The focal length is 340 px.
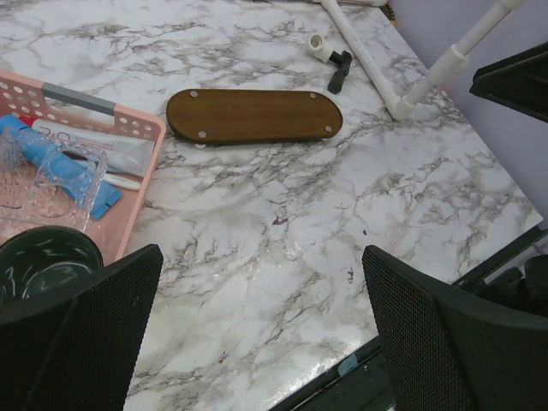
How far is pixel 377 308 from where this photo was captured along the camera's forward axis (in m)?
0.13

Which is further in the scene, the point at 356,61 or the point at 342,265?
the point at 356,61

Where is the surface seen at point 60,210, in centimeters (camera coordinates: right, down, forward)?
(-26.6, 0.1, 40.8)

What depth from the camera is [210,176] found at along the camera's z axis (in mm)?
500

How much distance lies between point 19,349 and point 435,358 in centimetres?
9.3

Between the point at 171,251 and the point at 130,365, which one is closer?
the point at 130,365

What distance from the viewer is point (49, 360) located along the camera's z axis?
0.248 feet

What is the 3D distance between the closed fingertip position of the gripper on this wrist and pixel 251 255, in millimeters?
322

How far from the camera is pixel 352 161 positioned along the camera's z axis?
61.1 cm

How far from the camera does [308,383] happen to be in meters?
0.42

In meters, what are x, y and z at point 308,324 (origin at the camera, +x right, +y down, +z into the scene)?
(0.043, 0.155, 0.450)

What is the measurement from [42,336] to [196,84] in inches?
22.02

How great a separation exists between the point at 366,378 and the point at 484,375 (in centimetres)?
43.3

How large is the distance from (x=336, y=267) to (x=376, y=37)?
2.079 feet

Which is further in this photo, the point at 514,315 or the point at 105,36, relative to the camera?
the point at 105,36

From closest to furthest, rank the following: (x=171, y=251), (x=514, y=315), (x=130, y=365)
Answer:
1. (x=514, y=315)
2. (x=130, y=365)
3. (x=171, y=251)

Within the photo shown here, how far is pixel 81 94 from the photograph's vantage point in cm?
39.5

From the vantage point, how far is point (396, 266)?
0.11m

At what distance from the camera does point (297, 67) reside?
0.68 metres

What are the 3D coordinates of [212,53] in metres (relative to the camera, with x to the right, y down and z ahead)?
(-0.119, -0.289, 0.617)

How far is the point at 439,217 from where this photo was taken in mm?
622

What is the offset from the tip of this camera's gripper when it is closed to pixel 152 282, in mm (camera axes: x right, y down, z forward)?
(-45, 11, -10)

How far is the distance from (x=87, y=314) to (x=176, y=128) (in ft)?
1.41

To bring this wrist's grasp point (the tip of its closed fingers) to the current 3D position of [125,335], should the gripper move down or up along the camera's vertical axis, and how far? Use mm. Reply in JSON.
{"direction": "down", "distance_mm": 24}

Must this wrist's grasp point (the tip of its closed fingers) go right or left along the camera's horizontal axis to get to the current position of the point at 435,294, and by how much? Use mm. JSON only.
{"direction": "right", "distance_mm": 49}

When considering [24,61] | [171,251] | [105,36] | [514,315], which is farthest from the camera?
[105,36]

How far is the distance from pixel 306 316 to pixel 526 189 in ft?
2.08
